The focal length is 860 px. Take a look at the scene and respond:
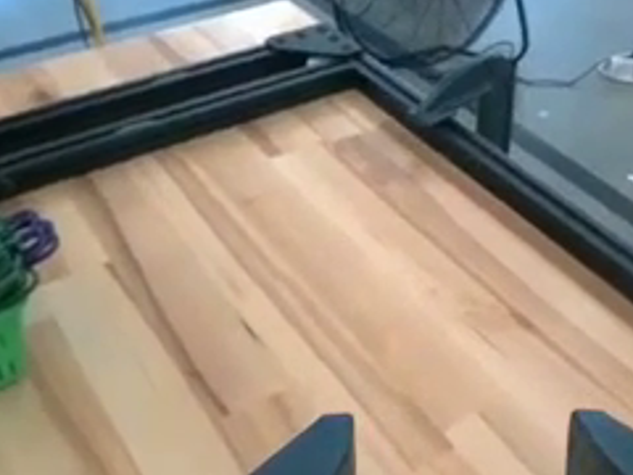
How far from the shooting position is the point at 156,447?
43.2 centimetres

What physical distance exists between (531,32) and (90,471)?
8.405 ft

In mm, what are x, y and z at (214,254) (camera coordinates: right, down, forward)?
(-63, 12, 552)

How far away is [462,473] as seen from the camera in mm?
412

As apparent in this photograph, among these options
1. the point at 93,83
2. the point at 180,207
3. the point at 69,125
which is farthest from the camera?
the point at 93,83

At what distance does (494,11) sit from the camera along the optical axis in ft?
7.992

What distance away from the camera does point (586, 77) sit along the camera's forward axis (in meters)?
2.485

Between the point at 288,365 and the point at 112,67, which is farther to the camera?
the point at 112,67

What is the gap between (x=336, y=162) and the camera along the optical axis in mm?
630

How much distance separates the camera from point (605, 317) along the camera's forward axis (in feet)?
1.622

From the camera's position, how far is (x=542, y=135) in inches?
88.64

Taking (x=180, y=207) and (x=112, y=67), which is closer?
(x=180, y=207)

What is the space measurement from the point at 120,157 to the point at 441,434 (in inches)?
13.05

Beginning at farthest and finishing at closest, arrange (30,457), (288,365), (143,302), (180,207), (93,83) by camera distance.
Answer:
(93,83)
(180,207)
(143,302)
(288,365)
(30,457)

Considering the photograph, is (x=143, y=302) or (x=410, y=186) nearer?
(x=143, y=302)

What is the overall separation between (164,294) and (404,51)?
1.960 m

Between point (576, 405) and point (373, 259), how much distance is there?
0.162 m

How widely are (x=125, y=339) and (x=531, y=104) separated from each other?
2069 mm

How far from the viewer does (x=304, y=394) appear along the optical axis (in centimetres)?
45.7

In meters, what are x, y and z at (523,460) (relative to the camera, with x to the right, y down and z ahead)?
(0.104, 0.112, 0.416)

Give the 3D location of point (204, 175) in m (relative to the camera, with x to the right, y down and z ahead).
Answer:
(-0.078, -0.043, 0.623)

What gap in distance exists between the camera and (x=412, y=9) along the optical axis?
2.361 metres

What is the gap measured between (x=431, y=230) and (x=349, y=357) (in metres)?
0.126
